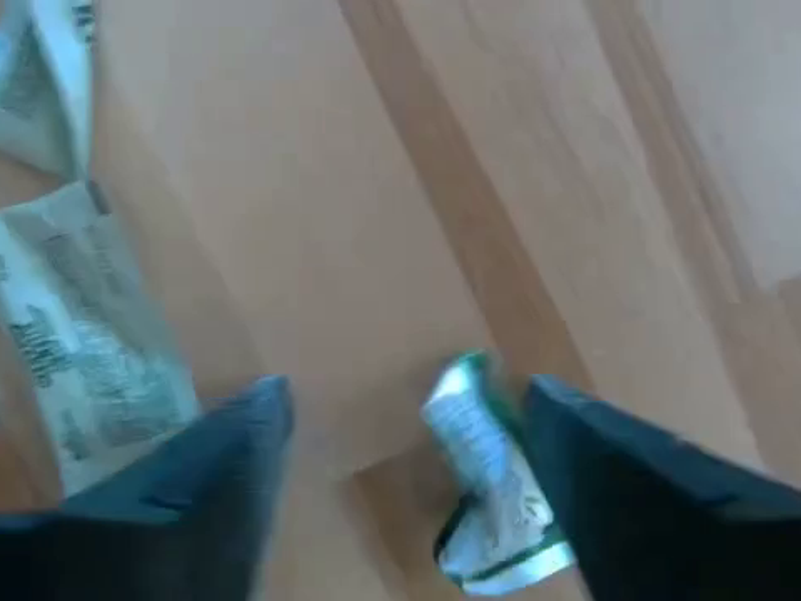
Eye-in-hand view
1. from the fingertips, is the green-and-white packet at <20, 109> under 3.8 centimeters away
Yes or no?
no
